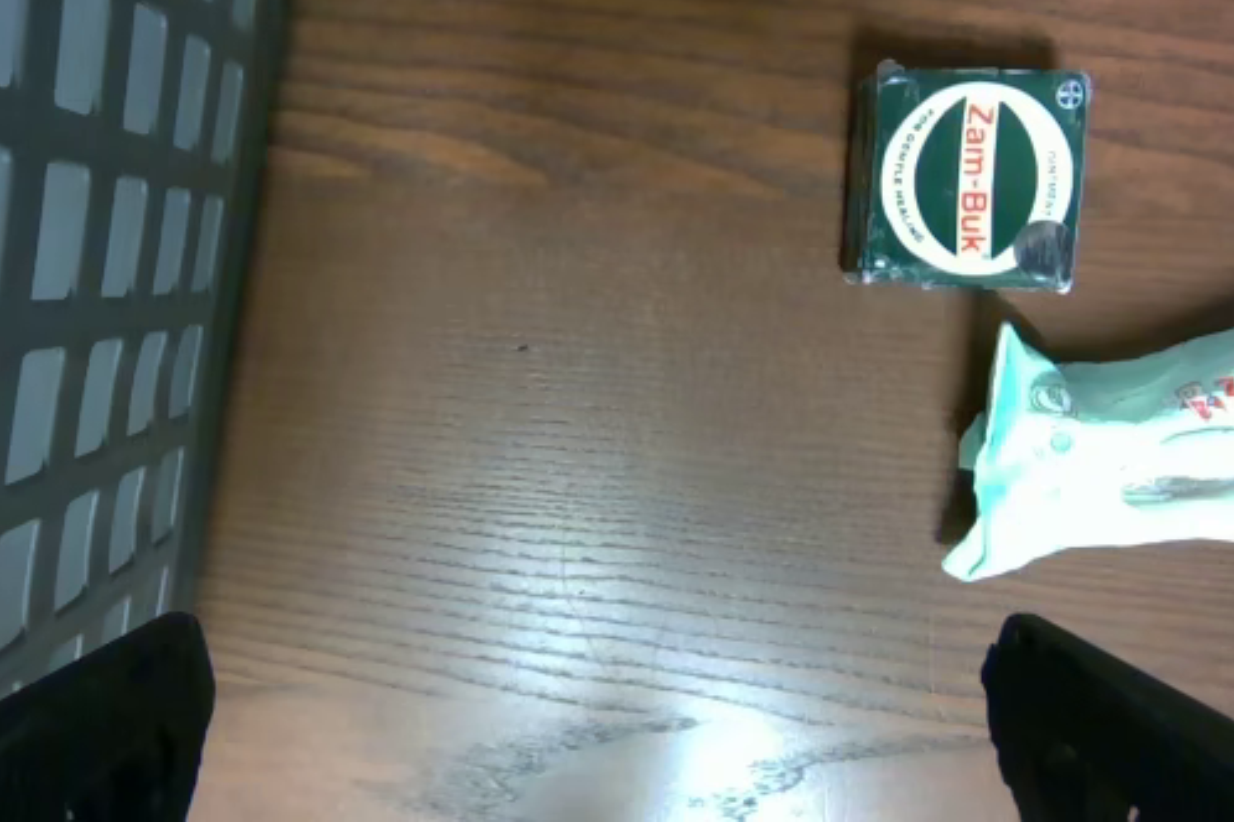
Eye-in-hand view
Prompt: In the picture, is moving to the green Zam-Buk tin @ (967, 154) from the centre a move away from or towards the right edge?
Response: towards

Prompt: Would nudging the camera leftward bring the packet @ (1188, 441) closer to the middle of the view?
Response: no

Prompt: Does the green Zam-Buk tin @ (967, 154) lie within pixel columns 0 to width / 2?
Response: no

